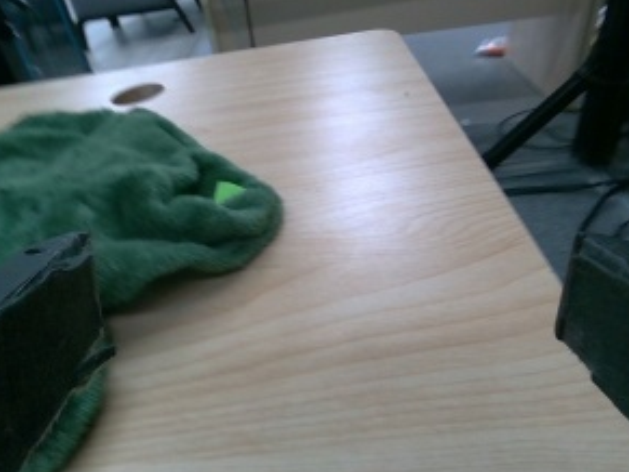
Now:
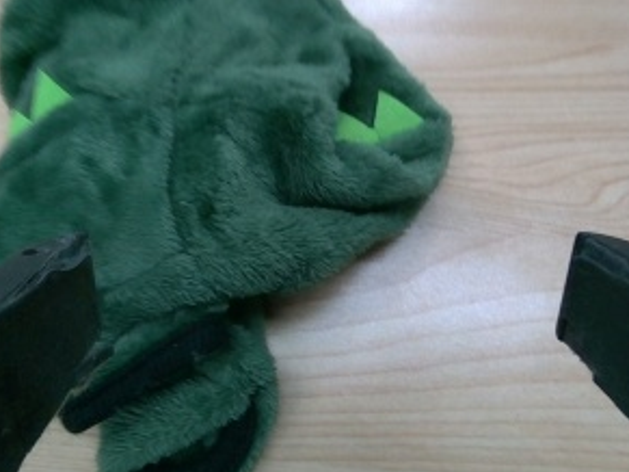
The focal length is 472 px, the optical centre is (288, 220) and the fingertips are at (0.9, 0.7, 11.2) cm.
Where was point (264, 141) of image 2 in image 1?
[113, 205]
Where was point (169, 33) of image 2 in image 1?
[62, 160]
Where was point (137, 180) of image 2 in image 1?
[11, 235]
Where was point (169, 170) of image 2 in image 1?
[38, 228]
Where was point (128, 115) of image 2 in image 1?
[16, 201]
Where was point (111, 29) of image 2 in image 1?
[24, 166]
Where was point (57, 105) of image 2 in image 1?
out of view
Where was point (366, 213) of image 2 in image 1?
[190, 242]
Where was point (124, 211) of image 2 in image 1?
out of view
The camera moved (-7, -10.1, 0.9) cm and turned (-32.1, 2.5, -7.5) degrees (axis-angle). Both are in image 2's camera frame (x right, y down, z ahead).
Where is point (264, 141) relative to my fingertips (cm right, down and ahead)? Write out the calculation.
In image 1: (113, 205)
Lens distortion: small
With the camera's turn undone = (113, 205) rotated by (32.1, -2.5, 7.5) degrees = (71, -134)
Shift in y = -134 − 141 = -275 px
Pixels from centre = -134 − 220 = -354 px
Depth = (focal length × move down − pixels from centre × move ahead) / shift = (472 × (-10.1) − (-354) × 0.9) / (-275) = (-4767.2 − (-318.6)) / (-275) = -4448.6 / (-275) = 16.2 cm
Right of the camera = (x − centre x) × depth / focal length = (264 − 288) × 16.2 / 472 = -0.8 cm
Down from the camera = (y − centre y) × depth / focal length = (141 − 220) × 16.2 / 472 = -2.7 cm
From the fingertips = (right, down, depth) − fingertips = (-0.8, -2.7, 16.2) − (0.9, 0.7, 11.2) = (-1.7, -3.4, 5.0) cm
Is that point where the fingertips would close? no
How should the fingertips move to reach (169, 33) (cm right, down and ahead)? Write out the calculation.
In image 1: (62, 160)
Lens distortion: small
With the camera's turn undone = (62, 160) rotated by (32.1, -2.5, 7.5) degrees = (-6, -220)
Shift in y = -220 − 33 = -253 px
Pixels from centre = -220 − 220 = -440 px
Depth = (focal length × move down − pixels from centre × move ahead) / shift = (472 × (-10.1) − (-440) × 0.9) / (-253) = (-4767.2 − (-396)) / (-253) = -4371.2 / (-253) = 17.3 cm
Right of the camera = (x − centre x) × depth / focal length = (169 − 288) × 17.3 / 472 = -4.4 cm
Down from the camera = (y − centre y) × depth / focal length = (33 − 220) × 17.3 / 472 = -6.9 cm
From the fingertips = (right, down, depth) − fingertips = (-4.4, -6.9, 17.3) − (0.9, 0.7, 11.2) = (-5.3, -7.6, 6.1) cm
Is that point where the fingertips would close? no
